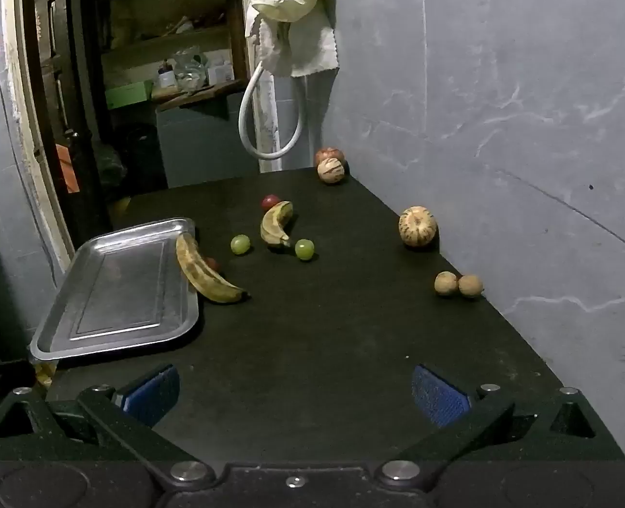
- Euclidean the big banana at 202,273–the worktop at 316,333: 141 mm
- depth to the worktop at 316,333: 350 mm
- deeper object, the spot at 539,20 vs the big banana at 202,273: the big banana at 202,273
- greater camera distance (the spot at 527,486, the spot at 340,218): the spot at 340,218
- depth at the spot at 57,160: 966 mm
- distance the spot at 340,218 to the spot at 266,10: 481 mm
